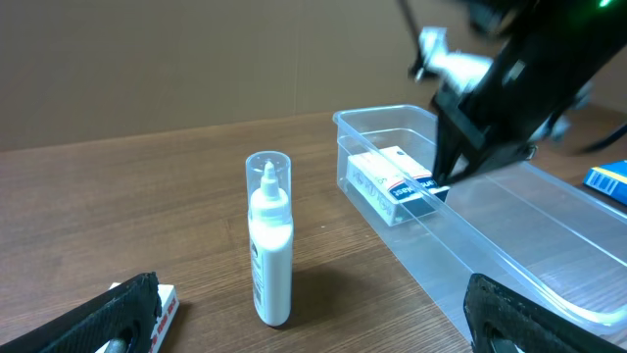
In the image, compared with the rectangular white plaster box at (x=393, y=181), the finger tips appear lower.
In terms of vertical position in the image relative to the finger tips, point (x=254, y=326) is further down.
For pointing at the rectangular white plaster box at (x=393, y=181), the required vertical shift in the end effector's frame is down.
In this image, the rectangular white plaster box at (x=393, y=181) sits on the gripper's right.
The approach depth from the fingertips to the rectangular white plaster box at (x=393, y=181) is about 192 millimeters.
